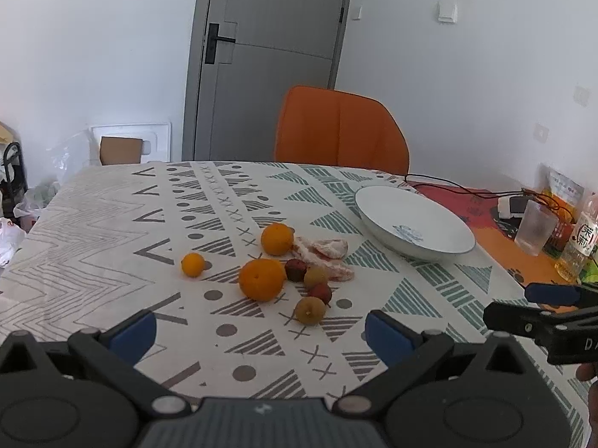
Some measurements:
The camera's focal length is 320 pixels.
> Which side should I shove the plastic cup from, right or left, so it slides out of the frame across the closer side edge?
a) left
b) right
a)
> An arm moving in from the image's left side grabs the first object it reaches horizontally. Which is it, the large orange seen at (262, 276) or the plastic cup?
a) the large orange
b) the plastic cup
a)
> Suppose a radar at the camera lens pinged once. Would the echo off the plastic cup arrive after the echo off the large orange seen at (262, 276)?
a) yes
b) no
a)
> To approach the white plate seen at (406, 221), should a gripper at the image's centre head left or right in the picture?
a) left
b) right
b)
